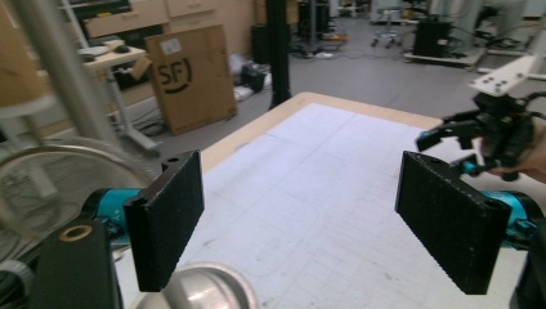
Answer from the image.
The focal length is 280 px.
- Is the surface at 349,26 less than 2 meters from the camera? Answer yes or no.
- no
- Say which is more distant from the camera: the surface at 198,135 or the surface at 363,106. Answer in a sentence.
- Of the surface at 198,135 and the surface at 363,106, the one with the larger depth is the surface at 198,135.
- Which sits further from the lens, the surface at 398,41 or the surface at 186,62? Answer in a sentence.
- In this photo, of the surface at 186,62 and the surface at 398,41, the more distant one is the surface at 398,41.
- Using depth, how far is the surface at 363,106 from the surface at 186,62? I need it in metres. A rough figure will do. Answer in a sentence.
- The segment joining the surface at 363,106 and the surface at 186,62 has a length of 1.5 meters.
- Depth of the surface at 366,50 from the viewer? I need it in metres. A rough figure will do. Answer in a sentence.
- The camera sees the surface at 366,50 at a depth of 3.7 meters.
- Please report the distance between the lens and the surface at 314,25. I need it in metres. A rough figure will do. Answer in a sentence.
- The z-distance from the camera to the surface at 314,25 is 3.8 meters.
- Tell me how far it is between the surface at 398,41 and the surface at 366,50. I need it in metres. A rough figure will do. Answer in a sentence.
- The Euclidean distance from the surface at 398,41 to the surface at 366,50 measures 0.6 meters.
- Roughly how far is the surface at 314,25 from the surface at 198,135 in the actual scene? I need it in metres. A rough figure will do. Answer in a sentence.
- A string stretched from the surface at 314,25 to the surface at 198,135 would measure 2.6 meters.
